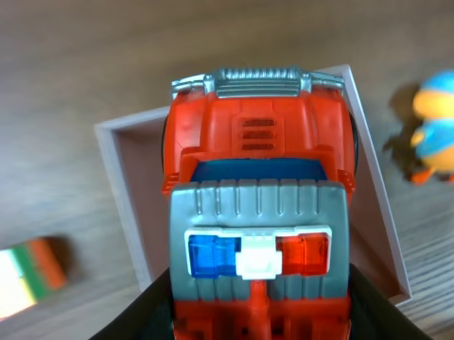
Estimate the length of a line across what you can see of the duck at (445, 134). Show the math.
Actual span ~ 10.5 cm
Endpoints: (445, 71), (445, 173)
Apparent span = 173 - 71 = 102 px
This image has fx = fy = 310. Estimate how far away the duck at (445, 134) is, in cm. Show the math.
Distance from the camera = focal length * actual span / apparent span = 310 * 10.5 / 102 = 31.9 cm
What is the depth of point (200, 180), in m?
0.078
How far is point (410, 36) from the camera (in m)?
0.353
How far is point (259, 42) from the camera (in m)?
0.327
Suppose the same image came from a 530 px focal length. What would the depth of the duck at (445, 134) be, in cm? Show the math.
Distance from the camera = focal length * actual span / apparent span = 530 * 10.5 / 102 = 54.6 cm
